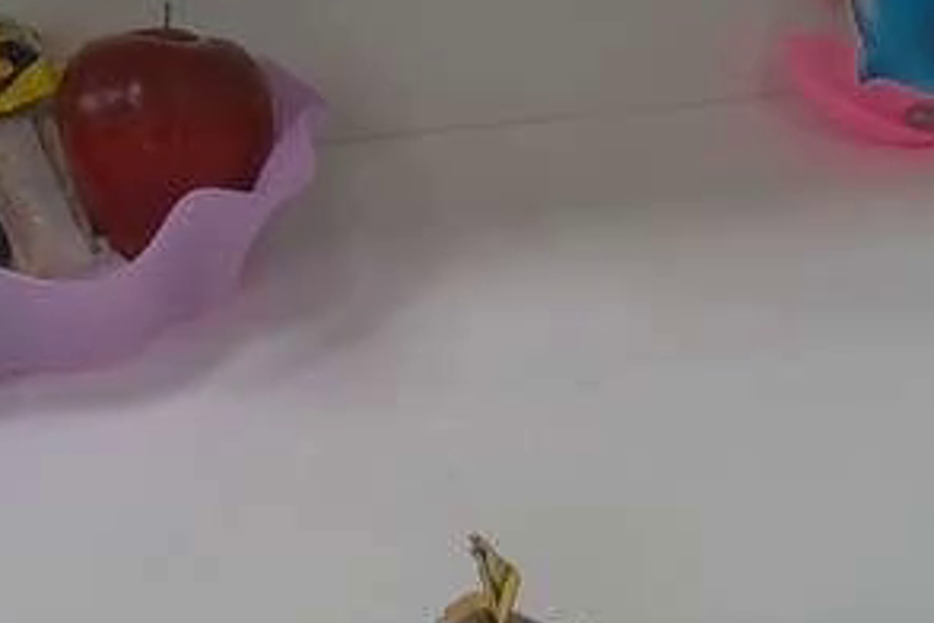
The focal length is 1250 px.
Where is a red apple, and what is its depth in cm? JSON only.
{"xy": [163, 112], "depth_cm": 41.6}
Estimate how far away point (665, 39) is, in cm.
55.1
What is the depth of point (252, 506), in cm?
34.1
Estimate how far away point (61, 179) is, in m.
0.43
